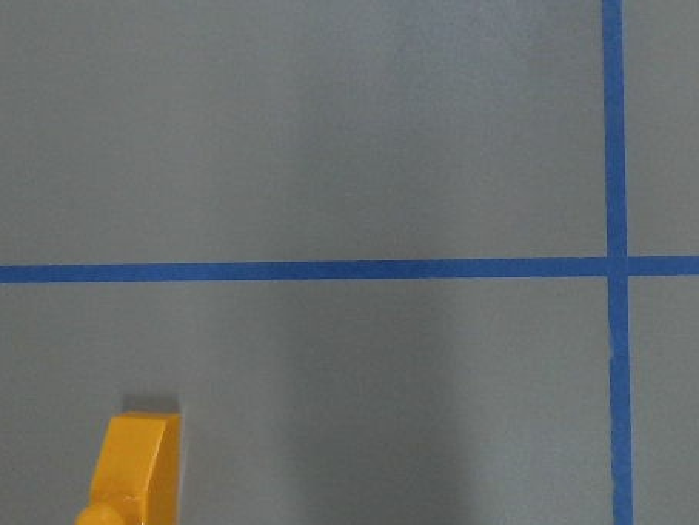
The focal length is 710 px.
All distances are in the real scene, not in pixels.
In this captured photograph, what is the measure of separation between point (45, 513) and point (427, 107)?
1.014ft

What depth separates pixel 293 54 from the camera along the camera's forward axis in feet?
1.275

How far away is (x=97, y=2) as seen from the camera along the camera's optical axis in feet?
1.347

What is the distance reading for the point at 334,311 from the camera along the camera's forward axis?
38.1cm

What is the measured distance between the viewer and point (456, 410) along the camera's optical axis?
0.368m

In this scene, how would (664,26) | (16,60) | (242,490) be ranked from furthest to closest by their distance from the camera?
(16,60) → (242,490) → (664,26)

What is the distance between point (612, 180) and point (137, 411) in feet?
0.928

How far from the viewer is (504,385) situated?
14.33 inches

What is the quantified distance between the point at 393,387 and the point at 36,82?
268 mm

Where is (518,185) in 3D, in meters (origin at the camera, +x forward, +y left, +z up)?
(0.365, -0.087, 0.040)

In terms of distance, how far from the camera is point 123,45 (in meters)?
0.407

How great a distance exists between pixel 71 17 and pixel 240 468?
0.272 metres

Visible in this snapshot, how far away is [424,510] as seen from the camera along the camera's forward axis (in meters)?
0.371

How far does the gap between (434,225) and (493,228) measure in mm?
30

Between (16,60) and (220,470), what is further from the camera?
(16,60)

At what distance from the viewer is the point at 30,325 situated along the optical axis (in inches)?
16.32

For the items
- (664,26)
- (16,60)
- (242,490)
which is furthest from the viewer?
(16,60)

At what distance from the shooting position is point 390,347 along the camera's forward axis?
376 millimetres

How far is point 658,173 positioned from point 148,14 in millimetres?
290

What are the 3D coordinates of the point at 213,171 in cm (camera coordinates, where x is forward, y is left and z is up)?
(39.6, 7.5, 5.0)

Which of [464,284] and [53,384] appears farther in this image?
[53,384]

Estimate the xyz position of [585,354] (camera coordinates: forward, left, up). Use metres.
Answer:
(0.357, -0.120, -0.047)

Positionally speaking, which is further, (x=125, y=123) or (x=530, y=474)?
(x=125, y=123)
